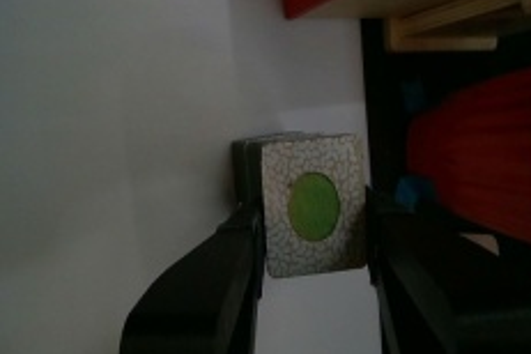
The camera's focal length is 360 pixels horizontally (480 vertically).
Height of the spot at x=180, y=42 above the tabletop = 0.0 centimeters.
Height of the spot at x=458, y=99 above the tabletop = 4.2 centimeters.
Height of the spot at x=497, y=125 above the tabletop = 7.7 centimeters.
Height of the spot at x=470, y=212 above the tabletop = 5.3 centimeters.
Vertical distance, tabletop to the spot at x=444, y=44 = 1.5 centimeters.
